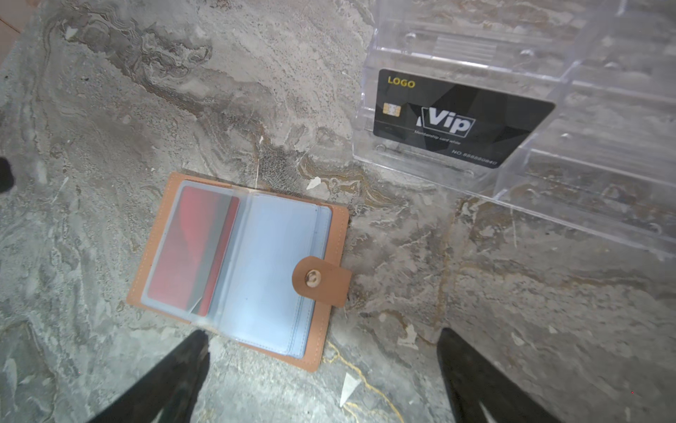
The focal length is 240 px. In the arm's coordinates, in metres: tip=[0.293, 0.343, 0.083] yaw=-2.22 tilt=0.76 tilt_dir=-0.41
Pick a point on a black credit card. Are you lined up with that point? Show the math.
Black credit card: at (470, 124)
Where the gripper would land if lowered straight down: (348, 317)
Offset right in the picture ≈ 0.080 m
Offset up in the picture ≈ 0.106 m
Picture right, in the arm's axes = (cos(yaw), sin(yaw)) = (cos(-2.22), sin(-2.22)) = (-0.605, -0.797)
Picture up, in the arm's axes = (-sin(yaw), cos(yaw)) = (0.797, -0.605)
Move = offset right · picture right + offset up · picture up = 0.080 · (-0.605, -0.797) + 0.106 · (0.797, -0.605) = (0.036, -0.128) m
Goal = tip + move = (0.293, 0.343) + (0.036, -0.128) = (0.329, 0.215) m
Distance to move = √(0.036² + (-0.128)²) = 0.133 m
Lined up (within 0.02 m)? 0.133 ≥ 0.02, so no
